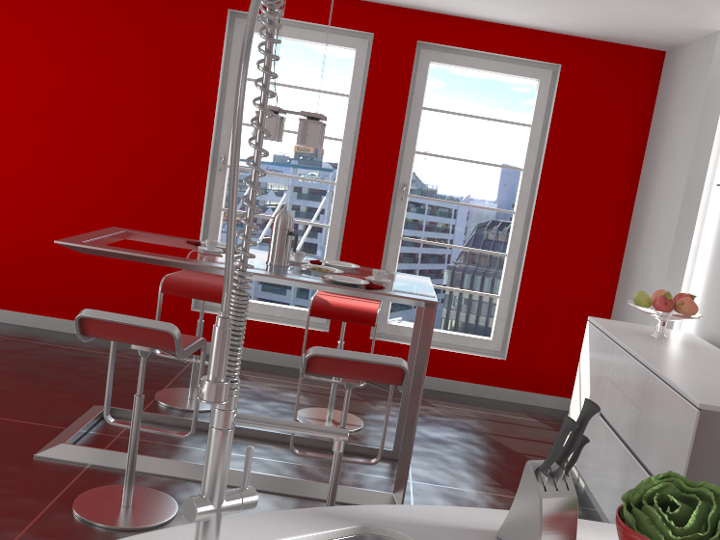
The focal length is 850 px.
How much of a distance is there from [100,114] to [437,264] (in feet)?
8.45

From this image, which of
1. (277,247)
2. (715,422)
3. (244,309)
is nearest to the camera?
(244,309)

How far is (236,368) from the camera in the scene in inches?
53.1

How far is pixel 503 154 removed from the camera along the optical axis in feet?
20.0

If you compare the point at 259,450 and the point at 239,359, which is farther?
the point at 259,450

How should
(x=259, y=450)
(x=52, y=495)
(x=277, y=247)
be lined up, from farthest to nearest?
(x=259, y=450)
(x=277, y=247)
(x=52, y=495)

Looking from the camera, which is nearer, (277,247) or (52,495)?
(52,495)

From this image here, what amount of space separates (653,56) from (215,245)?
3445 millimetres

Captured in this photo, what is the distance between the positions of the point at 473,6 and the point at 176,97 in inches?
83.1

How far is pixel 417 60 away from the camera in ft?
19.8

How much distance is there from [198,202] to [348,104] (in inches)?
49.6

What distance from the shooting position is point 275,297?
247 inches

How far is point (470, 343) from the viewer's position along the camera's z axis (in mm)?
6248

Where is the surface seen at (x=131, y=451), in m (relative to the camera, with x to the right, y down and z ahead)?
(-0.93, 0.74, 3.49)

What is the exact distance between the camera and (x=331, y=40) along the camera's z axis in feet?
19.7

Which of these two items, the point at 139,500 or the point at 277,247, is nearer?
the point at 139,500

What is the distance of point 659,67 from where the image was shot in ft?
19.2

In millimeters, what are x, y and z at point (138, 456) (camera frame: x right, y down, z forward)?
(-1031, 869, 3985)

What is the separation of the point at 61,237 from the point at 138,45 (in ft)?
4.74

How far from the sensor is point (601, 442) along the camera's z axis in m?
4.22

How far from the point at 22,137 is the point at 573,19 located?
379 centimetres

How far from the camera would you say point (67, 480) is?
3.72 meters

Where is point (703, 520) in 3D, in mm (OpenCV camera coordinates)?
(623, 454, 1516)
